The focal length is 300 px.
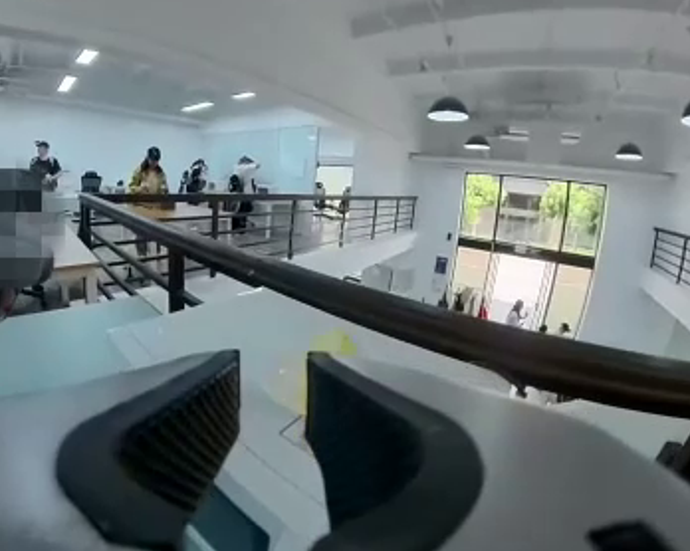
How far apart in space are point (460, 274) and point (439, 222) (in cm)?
139.4

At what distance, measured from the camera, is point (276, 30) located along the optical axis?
8.356 feet

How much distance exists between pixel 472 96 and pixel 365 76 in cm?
267.9

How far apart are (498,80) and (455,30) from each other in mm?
1794

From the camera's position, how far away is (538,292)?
678.4 cm

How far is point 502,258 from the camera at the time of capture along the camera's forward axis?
7064mm

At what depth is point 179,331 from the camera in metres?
0.37

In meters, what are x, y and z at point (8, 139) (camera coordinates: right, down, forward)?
(-5.993, -2.112, 2.924)

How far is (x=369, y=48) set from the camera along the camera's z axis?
13.113 ft

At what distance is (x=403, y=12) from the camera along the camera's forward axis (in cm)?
313.8

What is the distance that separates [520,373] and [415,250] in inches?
300.65

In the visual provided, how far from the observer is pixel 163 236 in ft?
2.97

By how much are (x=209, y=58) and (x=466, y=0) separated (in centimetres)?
328.7

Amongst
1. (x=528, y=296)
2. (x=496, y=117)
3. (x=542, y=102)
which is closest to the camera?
(x=542, y=102)

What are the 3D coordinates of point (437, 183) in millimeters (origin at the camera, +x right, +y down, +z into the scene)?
(2323, -2167, 7203)

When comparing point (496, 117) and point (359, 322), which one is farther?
point (496, 117)

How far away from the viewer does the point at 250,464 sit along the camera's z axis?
0.22 metres

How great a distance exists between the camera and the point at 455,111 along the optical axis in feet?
10.39

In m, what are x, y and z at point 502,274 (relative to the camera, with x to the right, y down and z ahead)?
(3.750, 0.087, 7.150)

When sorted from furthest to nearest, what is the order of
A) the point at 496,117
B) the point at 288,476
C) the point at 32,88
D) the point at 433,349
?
the point at 496,117 → the point at 32,88 → the point at 433,349 → the point at 288,476

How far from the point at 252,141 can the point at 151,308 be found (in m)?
5.14

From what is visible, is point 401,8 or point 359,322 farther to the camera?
point 401,8

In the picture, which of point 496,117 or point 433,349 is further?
point 496,117
